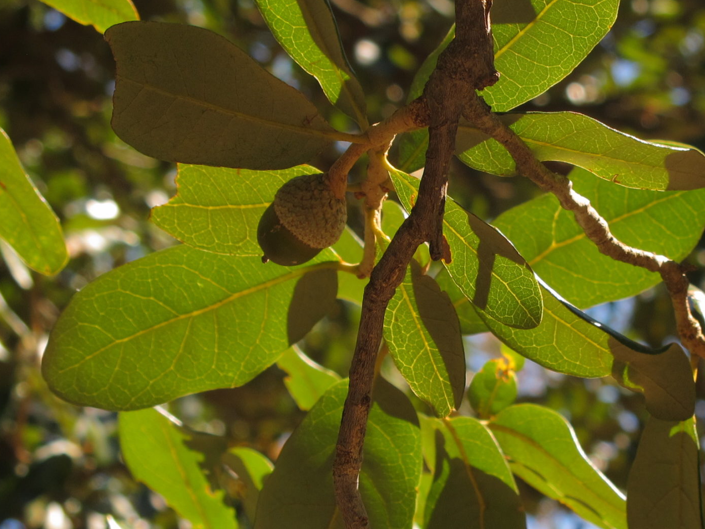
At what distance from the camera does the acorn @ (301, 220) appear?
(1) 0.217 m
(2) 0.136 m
1
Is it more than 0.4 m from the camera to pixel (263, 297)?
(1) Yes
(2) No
2
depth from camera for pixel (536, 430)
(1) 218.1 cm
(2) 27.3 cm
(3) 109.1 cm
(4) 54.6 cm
2
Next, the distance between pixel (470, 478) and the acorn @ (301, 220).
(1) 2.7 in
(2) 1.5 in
1
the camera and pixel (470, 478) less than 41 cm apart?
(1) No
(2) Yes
2
